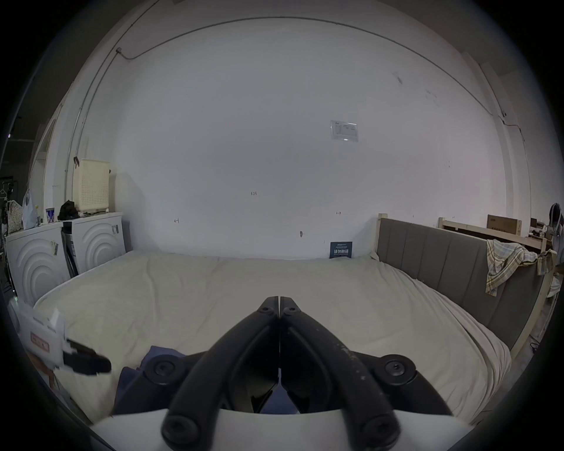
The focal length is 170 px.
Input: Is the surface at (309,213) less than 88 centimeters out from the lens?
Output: nope
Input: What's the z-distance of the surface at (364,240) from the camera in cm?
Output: approx. 119.3 centimeters
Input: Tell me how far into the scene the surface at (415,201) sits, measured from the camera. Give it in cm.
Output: approx. 115.7 centimeters
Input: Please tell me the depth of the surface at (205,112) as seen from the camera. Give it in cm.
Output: approx. 104.0 centimeters
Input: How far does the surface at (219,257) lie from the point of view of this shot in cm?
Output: approx. 111.1 centimeters
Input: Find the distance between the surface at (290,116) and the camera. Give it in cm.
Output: approx. 106.5 centimeters
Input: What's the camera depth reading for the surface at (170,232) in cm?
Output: approx. 116.7 centimeters
